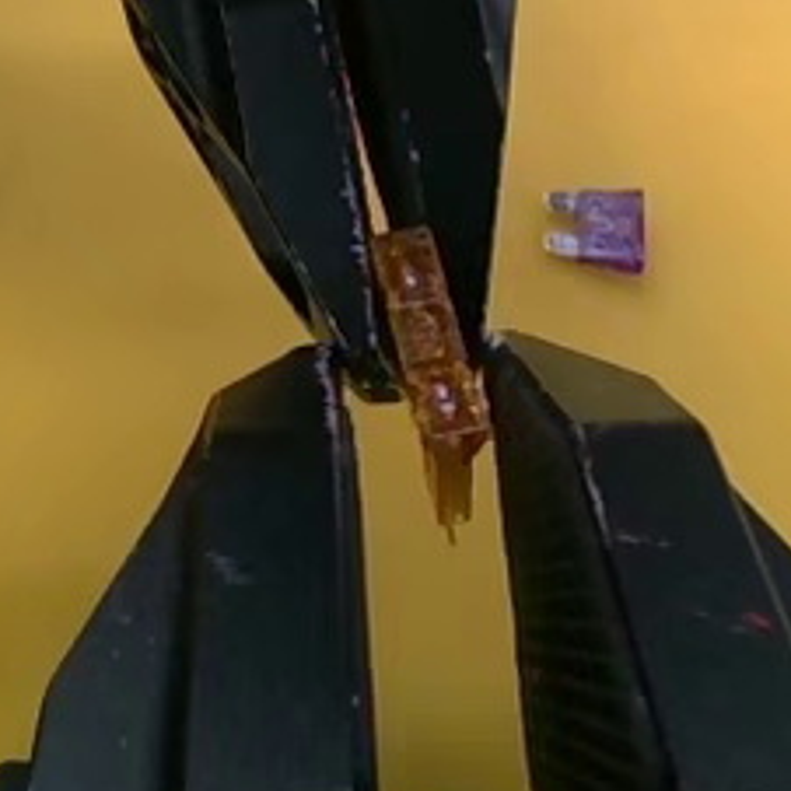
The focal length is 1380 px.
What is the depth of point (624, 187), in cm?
26.3
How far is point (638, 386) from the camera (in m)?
0.09
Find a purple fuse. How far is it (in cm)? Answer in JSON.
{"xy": [596, 239], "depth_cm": 25.1}
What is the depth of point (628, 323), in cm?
24.1
